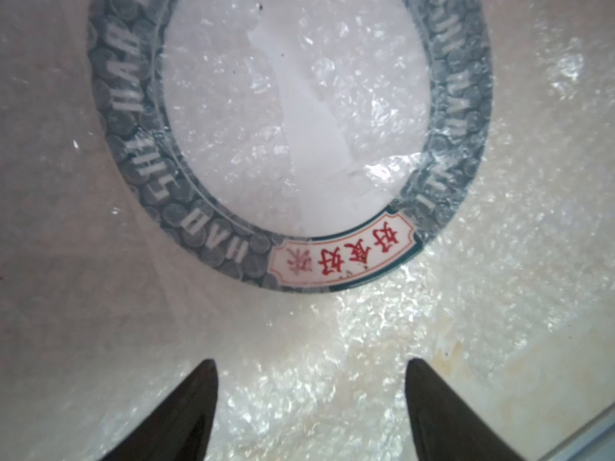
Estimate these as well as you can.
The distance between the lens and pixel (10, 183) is 11.9cm.
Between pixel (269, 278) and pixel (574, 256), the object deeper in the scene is pixel (574, 256).
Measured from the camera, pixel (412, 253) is 15.6cm away.
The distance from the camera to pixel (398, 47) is 14.4cm.
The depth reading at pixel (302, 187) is 14.1cm.
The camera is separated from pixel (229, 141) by 13.2cm.
